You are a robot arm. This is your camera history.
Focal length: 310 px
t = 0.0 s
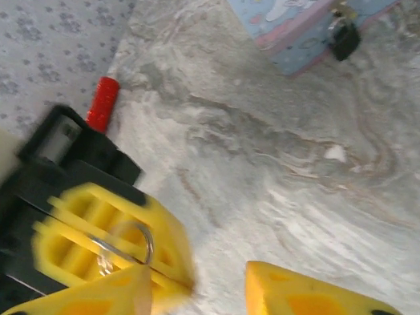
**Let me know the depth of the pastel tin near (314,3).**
32.2 centimeters

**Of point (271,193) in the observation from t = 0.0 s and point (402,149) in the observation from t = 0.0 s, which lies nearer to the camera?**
point (402,149) in the observation from t = 0.0 s

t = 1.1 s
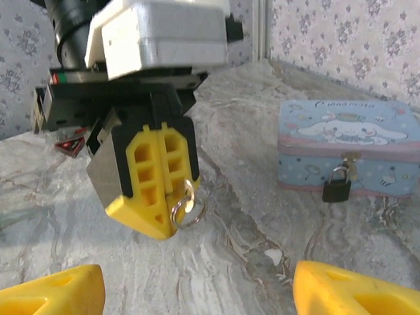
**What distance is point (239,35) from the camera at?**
13.9 centimeters

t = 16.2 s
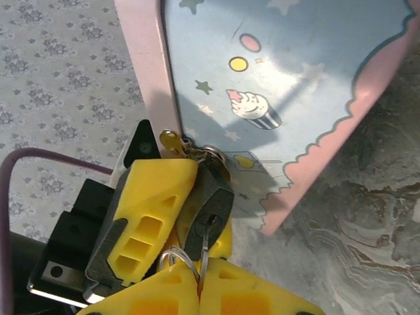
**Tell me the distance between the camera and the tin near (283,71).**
8.6 centimeters

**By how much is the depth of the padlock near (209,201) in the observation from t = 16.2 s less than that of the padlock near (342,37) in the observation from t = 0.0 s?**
22.6 centimeters

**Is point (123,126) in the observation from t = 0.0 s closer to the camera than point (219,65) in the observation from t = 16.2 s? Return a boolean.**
false

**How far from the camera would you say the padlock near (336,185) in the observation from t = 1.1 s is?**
39.9 centimeters

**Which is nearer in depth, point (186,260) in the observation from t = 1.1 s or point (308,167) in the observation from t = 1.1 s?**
point (186,260) in the observation from t = 1.1 s

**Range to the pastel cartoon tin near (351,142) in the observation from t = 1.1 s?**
39.0 centimeters

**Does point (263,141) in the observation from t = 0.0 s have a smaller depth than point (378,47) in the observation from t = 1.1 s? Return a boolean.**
true

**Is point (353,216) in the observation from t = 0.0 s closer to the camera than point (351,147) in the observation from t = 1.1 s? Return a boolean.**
true

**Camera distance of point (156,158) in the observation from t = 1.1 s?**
17.1 centimeters

